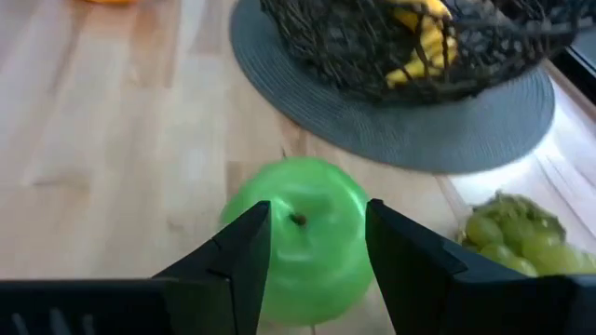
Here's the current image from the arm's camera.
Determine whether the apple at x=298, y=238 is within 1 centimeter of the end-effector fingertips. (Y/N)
N
